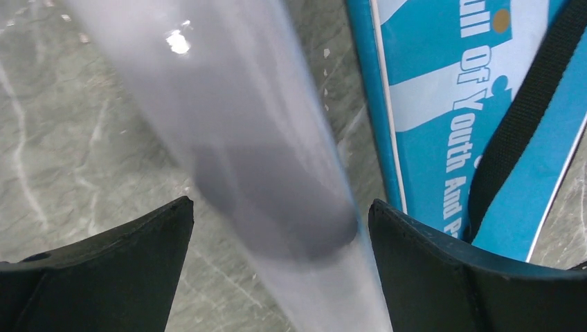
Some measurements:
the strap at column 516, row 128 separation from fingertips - 0.151m
